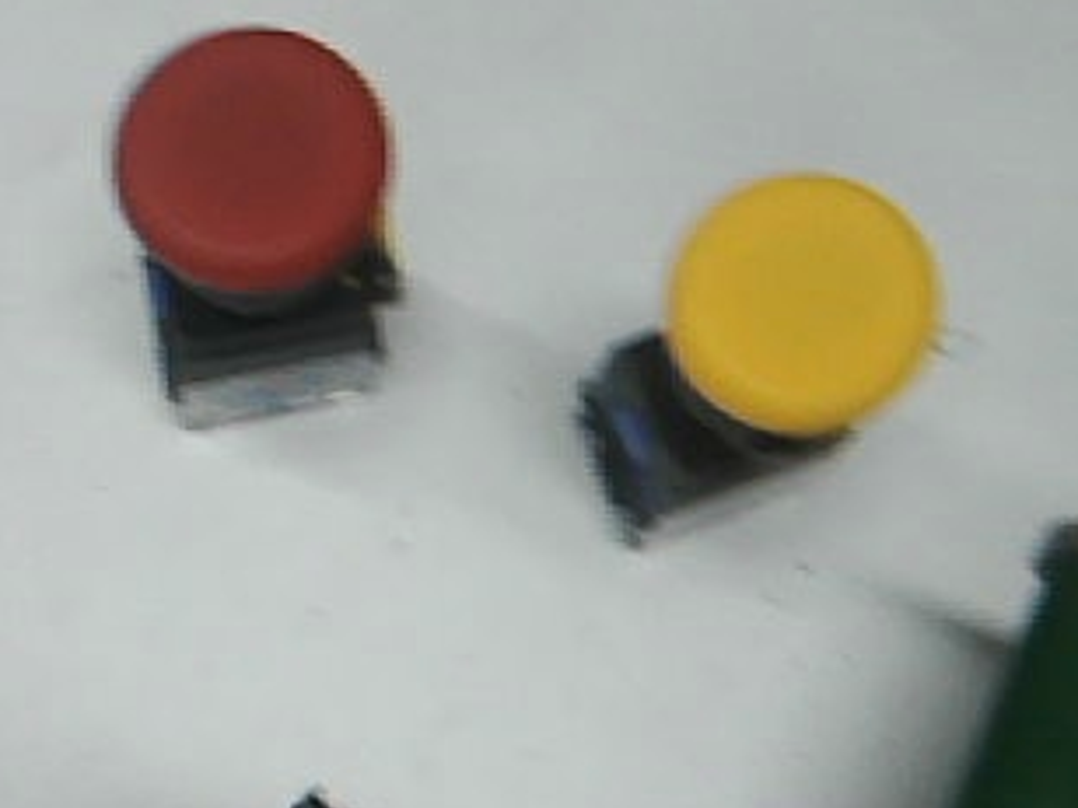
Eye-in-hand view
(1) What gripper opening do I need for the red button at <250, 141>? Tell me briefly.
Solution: It measures about 3.6 centimeters.
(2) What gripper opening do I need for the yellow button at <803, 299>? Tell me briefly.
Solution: Somewhere near 3.6 centimeters.
